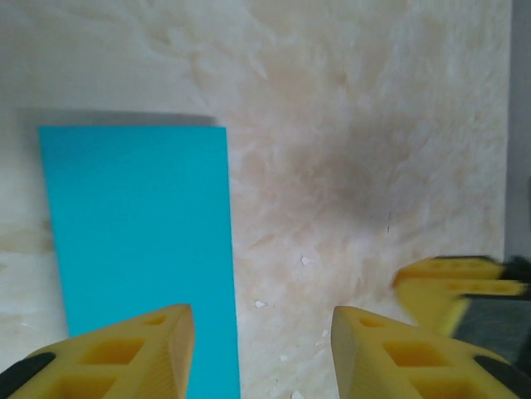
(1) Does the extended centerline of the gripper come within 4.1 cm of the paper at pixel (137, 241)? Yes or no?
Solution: No
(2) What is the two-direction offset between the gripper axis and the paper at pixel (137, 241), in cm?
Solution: 6.8 cm to the left and 2.5 cm down
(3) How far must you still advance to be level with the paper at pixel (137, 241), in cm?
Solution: 8.0 cm
